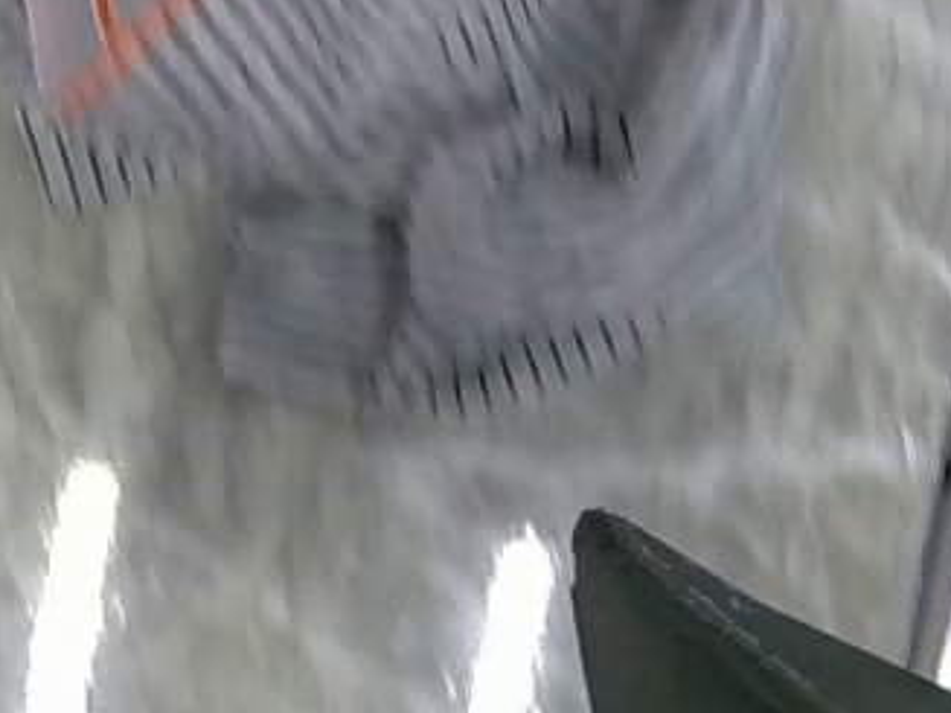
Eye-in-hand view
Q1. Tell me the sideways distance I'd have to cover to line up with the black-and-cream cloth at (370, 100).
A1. 0.017 m right to line up with the black-and-cream cloth at (370, 100).

